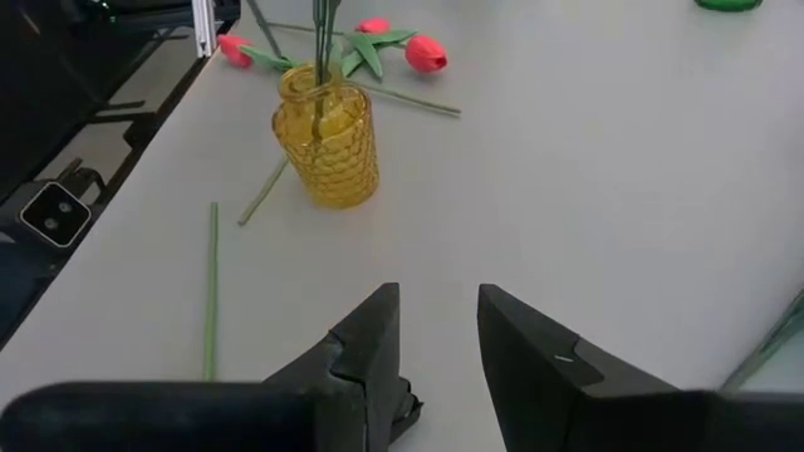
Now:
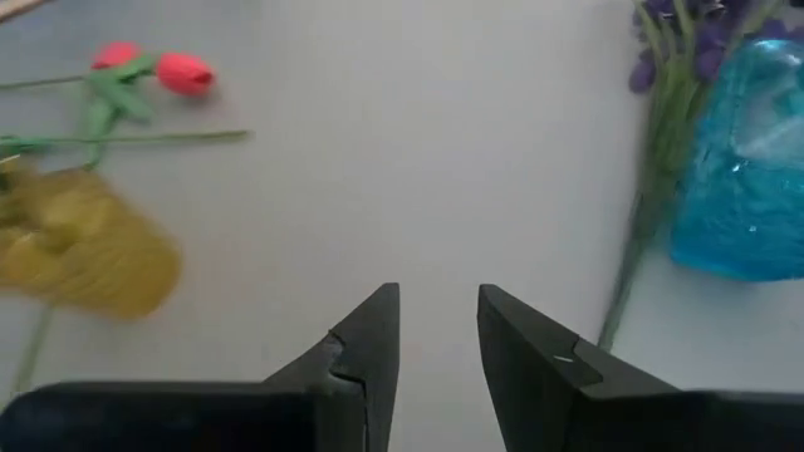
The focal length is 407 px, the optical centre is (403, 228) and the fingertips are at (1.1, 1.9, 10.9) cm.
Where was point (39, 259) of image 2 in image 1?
[308, 135]
